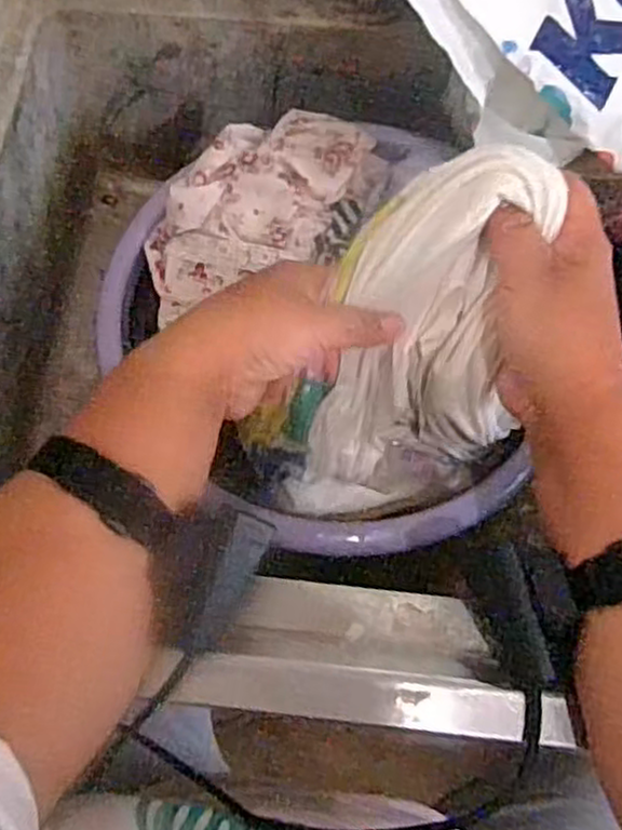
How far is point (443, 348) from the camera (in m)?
0.431
